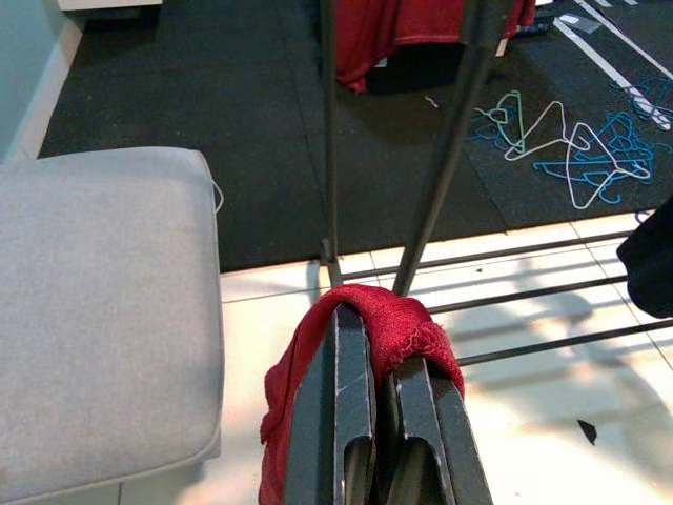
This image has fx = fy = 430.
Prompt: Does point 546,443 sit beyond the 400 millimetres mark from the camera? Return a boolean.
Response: true

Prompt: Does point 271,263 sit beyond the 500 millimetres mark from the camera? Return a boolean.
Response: true

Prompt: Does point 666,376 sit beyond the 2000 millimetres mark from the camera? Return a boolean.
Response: false

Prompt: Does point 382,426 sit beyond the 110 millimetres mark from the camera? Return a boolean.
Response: false

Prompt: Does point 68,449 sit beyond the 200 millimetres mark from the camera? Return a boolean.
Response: true

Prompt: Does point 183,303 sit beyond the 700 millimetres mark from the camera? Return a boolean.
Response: false

